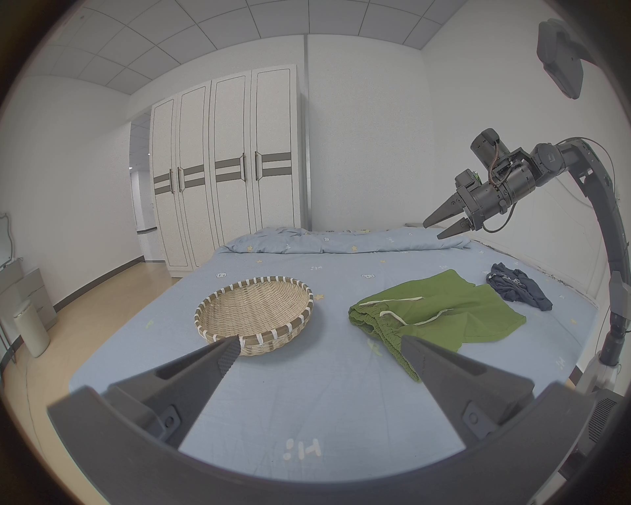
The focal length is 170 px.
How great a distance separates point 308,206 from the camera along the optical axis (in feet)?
6.109

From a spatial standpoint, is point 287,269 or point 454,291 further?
point 287,269

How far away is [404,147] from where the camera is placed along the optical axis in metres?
1.653

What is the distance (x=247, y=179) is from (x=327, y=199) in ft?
2.927

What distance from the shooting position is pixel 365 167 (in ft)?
5.728

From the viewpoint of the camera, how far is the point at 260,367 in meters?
0.282

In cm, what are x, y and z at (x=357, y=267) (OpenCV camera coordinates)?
(18.8, 6.3, 74.3)

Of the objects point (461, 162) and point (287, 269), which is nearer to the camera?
point (287, 269)

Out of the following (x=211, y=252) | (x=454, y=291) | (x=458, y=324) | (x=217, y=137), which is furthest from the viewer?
(x=211, y=252)

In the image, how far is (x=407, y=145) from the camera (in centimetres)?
164.3

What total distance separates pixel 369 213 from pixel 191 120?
2.089 meters

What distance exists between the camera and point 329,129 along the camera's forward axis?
1.612 metres

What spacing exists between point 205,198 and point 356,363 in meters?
1.659

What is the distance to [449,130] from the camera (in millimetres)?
1260

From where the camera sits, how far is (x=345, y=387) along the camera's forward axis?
0.244m

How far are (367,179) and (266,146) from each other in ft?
3.747

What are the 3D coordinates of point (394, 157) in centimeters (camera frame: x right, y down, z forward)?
(90.7, -109.8, 169.9)

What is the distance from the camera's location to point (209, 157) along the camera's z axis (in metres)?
1.224

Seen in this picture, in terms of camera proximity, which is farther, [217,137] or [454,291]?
[217,137]

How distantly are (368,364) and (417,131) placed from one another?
2378 millimetres

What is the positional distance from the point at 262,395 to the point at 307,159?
193.1cm

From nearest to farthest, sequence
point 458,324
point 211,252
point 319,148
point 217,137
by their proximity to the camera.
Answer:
point 458,324, point 217,137, point 211,252, point 319,148

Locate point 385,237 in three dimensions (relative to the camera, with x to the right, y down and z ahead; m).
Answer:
(0.422, -0.096, 0.987)
